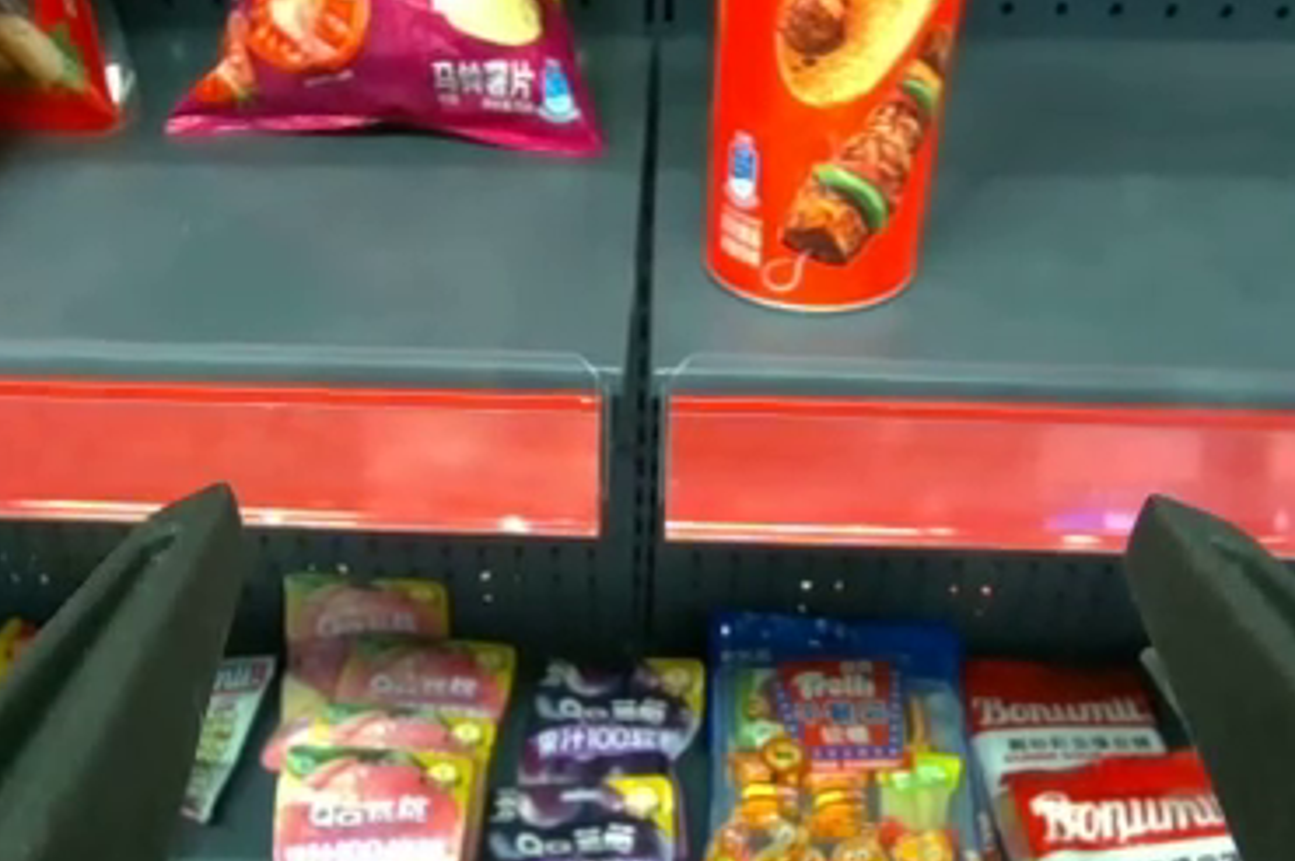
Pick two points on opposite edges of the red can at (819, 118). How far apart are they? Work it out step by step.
Actual size ≈ 6.3 cm
Edge pixels: (710, 113), (938, 125)
Size in the image = √((938 - 710)² + (125 - 113)²) = 228 px
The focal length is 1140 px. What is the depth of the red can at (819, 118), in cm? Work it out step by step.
Depth = focal length × actual size / size in the image = 1140 × 6.3 / 228 = 31.5 cm
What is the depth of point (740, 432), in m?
0.304
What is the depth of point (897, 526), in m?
0.310
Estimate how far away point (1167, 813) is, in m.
0.638
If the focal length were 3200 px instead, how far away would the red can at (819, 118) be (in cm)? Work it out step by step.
Depth = focal length × actual size / size in the image = 3200 × 6.3 / 228 = 88.4 cm
